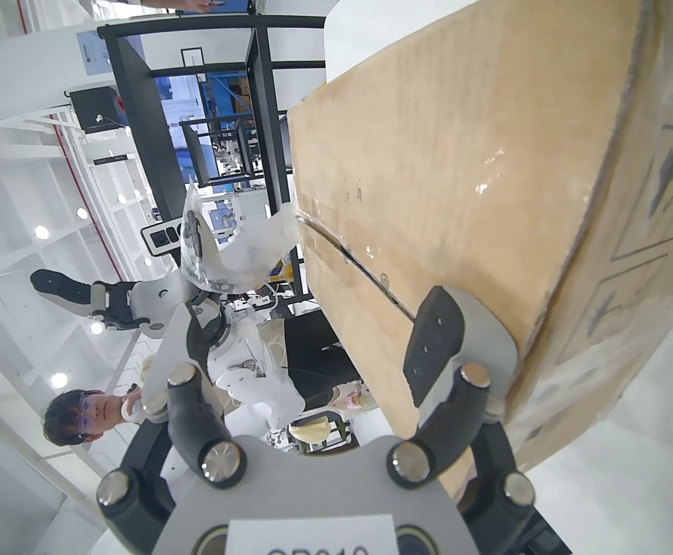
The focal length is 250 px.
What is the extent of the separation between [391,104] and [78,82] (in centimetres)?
431.6

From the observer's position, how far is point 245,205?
3.275m

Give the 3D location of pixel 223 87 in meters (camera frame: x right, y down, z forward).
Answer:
(-1.248, -2.233, 2.849)

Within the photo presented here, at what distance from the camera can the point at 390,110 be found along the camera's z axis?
10.7 cm

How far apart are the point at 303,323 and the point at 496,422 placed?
35.81 inches

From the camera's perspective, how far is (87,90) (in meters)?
2.614

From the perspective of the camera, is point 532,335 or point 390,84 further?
point 390,84

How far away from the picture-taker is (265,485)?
0.055 metres

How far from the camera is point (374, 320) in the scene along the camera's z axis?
0.608 ft

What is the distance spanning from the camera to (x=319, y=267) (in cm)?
29.7

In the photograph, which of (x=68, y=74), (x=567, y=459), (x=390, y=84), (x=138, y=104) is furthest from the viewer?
(x=68, y=74)

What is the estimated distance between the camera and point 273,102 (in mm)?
619

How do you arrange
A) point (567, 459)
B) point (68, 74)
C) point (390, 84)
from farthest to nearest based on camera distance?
point (68, 74)
point (567, 459)
point (390, 84)

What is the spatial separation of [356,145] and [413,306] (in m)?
0.095

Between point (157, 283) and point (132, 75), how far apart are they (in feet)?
2.156

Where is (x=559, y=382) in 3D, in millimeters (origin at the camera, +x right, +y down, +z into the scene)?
(79, 36, 82)

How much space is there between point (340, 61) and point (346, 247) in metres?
0.467

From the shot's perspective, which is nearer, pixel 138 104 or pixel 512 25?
pixel 512 25

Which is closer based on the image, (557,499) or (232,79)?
(557,499)

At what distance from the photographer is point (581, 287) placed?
0.060 m

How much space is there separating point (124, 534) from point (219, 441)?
2.7cm

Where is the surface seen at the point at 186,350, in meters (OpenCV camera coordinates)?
(-0.049, 0.025, 0.086)

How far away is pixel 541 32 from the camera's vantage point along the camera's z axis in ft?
0.167
